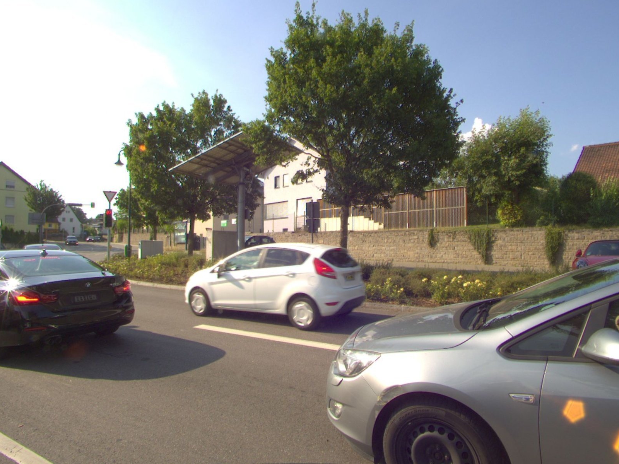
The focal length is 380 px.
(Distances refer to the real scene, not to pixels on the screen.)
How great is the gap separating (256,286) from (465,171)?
64.3ft

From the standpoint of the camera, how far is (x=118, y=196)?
1149 inches

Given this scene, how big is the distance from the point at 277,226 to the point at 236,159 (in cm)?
2787

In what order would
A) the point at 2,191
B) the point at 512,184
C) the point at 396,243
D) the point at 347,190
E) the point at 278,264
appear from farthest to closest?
1. the point at 2,191
2. the point at 396,243
3. the point at 512,184
4. the point at 347,190
5. the point at 278,264

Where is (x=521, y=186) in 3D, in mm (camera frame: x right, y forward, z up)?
(11540, 21189, 2375)

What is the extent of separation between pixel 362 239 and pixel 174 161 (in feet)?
47.4

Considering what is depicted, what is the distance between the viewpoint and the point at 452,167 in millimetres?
9879

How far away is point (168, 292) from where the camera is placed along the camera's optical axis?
11.4 meters

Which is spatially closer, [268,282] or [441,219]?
[268,282]

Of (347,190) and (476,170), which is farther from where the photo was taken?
(476,170)

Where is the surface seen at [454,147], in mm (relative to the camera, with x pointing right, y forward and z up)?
(3698, 9896, 2074)

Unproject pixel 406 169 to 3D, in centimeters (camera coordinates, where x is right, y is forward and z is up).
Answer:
(296, 1186, 186)

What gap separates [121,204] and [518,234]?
2645 centimetres

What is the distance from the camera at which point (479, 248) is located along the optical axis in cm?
2155

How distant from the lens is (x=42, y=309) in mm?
4671

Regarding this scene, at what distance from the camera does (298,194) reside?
40.1m

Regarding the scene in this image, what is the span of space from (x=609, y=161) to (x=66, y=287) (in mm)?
42945

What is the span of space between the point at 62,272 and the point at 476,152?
1998cm

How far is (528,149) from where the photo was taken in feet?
68.8

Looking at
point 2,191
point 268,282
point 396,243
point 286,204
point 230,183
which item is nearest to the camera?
point 268,282

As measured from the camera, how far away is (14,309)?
444cm

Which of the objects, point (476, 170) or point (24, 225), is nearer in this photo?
point (476, 170)

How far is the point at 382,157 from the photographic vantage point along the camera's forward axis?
11376mm
